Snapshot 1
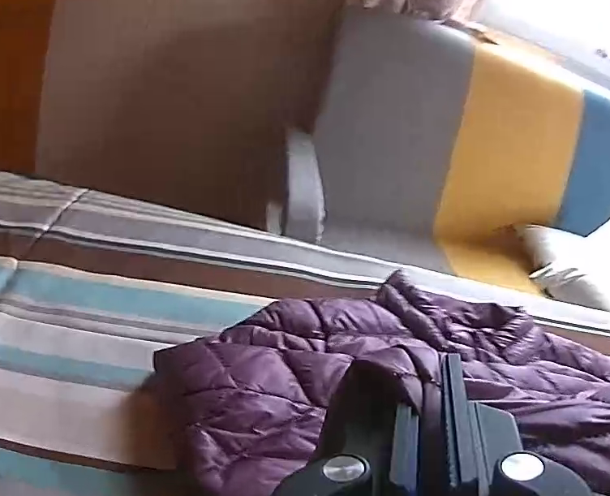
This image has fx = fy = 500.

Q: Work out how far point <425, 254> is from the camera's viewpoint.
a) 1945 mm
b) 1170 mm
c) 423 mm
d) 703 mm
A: b
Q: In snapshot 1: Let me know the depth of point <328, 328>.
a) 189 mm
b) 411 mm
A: b
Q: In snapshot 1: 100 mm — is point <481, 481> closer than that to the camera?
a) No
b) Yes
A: b
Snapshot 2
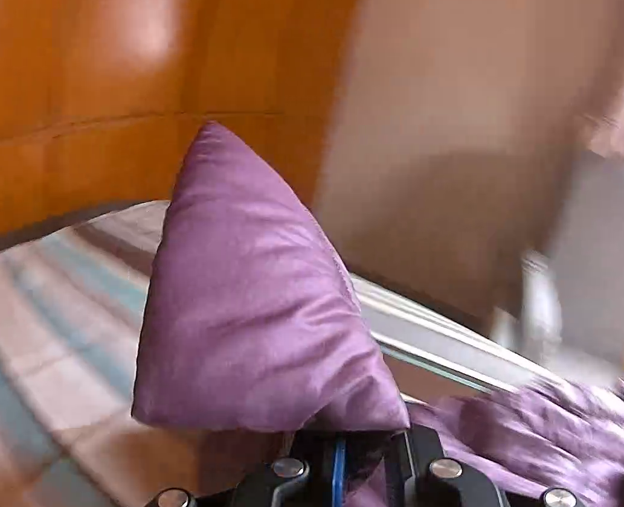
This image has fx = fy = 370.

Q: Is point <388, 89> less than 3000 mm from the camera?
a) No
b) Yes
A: b
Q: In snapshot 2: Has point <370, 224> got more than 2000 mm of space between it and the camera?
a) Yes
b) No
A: b
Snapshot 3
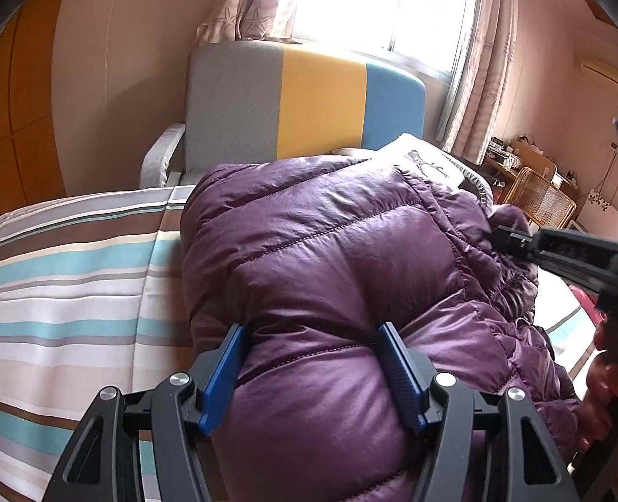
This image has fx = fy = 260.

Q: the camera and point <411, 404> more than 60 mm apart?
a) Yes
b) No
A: a
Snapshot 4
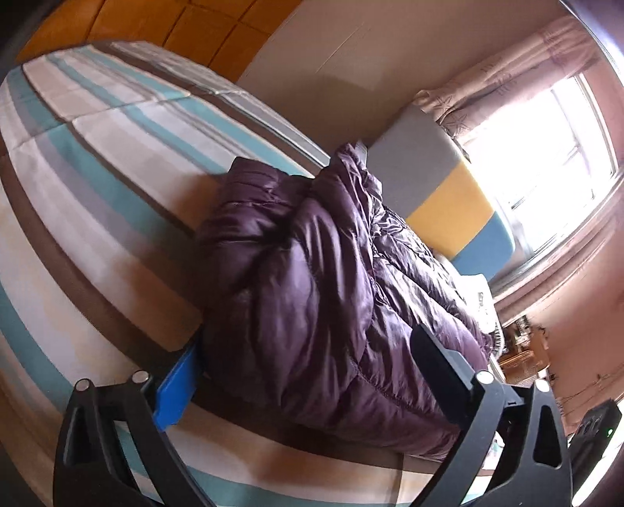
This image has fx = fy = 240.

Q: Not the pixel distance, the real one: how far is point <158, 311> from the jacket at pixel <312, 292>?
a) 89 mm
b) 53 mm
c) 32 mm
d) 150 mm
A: a
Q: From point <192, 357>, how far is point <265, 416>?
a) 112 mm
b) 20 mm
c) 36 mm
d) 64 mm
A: d
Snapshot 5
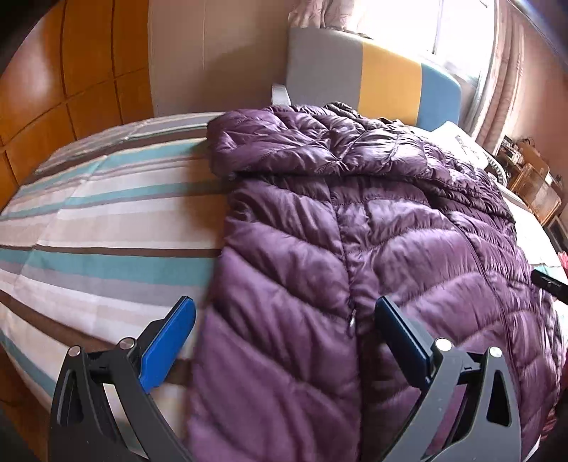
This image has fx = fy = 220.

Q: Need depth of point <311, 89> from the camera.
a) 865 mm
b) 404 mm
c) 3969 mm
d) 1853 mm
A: a
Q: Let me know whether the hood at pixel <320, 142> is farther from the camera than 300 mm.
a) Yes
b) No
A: b
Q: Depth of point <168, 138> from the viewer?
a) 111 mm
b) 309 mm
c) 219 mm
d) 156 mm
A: b
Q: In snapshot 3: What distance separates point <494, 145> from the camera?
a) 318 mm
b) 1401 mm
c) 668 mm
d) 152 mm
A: b
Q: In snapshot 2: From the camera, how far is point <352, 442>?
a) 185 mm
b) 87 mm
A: b
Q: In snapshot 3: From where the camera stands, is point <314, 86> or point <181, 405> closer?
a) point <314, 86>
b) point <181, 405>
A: b
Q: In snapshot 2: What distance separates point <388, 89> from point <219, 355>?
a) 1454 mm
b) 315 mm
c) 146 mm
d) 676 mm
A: a
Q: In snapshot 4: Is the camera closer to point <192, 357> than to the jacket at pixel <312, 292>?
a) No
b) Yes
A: b
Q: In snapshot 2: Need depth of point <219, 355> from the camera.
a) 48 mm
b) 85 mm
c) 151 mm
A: b
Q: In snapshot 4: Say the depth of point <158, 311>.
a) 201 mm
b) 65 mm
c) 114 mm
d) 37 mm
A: c
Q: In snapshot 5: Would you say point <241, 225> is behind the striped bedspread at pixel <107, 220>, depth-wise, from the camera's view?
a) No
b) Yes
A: a
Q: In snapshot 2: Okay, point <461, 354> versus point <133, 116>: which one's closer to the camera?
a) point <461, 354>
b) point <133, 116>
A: a
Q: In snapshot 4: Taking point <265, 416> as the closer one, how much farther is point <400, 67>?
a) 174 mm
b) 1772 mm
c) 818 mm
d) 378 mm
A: c
